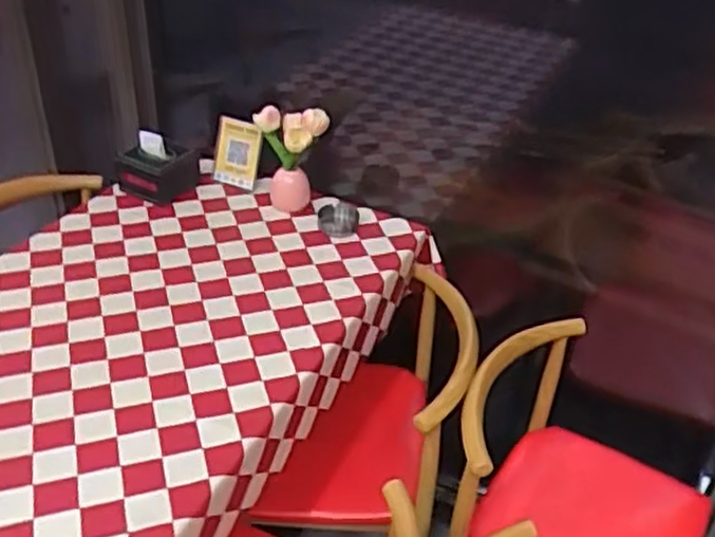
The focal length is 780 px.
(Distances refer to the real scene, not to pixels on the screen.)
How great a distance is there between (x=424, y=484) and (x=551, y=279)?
557 millimetres

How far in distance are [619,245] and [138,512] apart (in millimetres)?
1174

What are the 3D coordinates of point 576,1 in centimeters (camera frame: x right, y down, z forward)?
(59.4, -72.4, 210.5)

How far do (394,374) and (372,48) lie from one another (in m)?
0.771

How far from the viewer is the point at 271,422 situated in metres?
1.081

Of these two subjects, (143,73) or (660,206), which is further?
(660,206)

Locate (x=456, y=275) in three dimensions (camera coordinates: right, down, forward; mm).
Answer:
(210, 15, 1636)

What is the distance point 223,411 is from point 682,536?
821mm

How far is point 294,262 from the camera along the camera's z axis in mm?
1344

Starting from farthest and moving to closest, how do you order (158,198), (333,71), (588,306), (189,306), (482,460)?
(333,71), (588,306), (158,198), (189,306), (482,460)

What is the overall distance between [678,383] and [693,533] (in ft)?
1.332

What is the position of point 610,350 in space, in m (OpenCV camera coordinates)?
(0.534, 0.172, 1.623)

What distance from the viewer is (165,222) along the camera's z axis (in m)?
1.389

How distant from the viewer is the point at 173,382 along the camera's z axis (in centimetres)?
111.2

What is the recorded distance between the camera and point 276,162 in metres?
1.414

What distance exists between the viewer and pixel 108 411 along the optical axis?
1057 millimetres

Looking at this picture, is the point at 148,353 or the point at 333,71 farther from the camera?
the point at 333,71

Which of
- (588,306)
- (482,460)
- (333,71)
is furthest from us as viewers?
(333,71)

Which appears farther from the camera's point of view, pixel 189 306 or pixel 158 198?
pixel 158 198

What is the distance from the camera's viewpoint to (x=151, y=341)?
1.175 metres

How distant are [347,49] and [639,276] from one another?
2.807 ft

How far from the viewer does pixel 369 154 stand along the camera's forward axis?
1.592m

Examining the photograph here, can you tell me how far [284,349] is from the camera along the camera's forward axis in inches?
46.81
